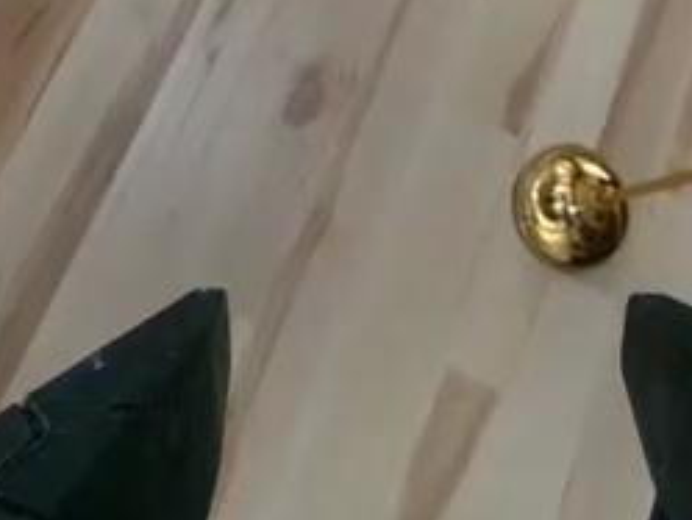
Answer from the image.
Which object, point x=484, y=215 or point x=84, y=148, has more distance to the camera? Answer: point x=484, y=215
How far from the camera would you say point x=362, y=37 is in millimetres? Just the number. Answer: 455
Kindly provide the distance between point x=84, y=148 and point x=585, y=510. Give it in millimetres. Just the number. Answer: 306
